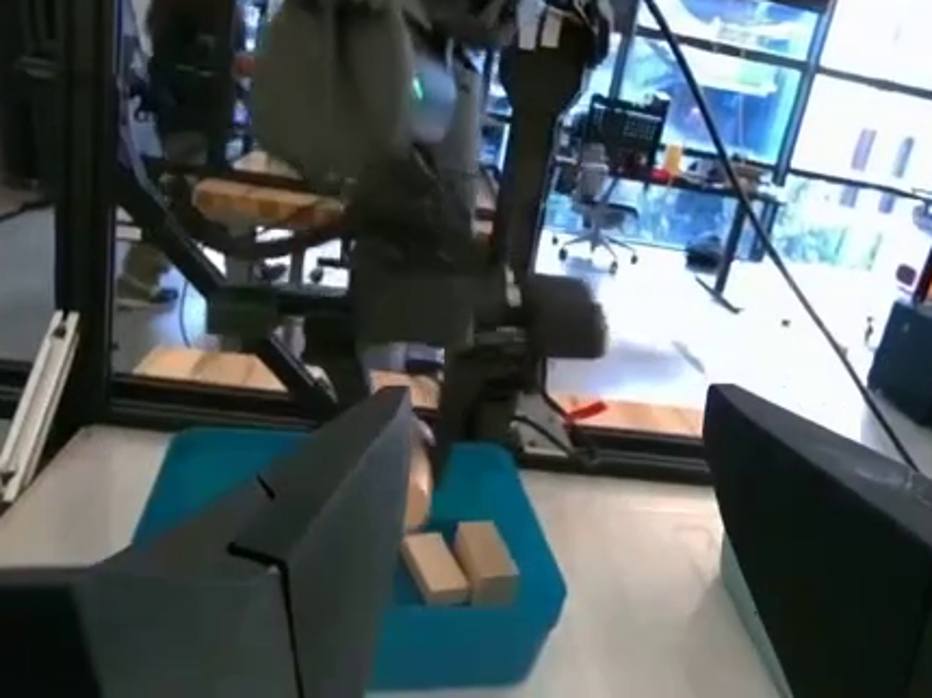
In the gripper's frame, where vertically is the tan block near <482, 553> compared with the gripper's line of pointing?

28.6 centimeters down

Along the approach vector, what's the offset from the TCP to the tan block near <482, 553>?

approximately 30.8 centimeters

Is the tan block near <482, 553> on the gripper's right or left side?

left

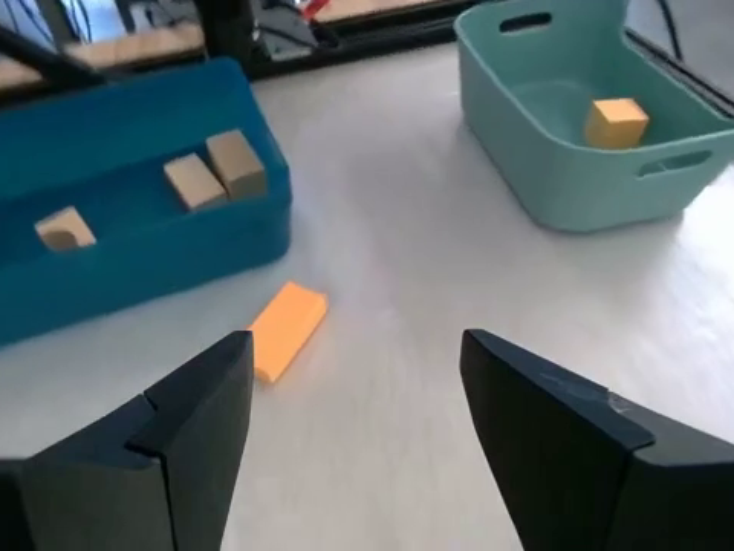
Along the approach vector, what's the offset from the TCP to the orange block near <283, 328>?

approximately 16.7 centimeters

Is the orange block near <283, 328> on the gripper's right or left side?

left

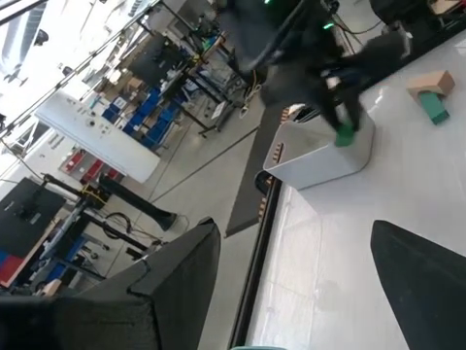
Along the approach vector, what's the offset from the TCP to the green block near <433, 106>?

approximately 37.9 centimeters

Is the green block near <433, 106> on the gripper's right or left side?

right

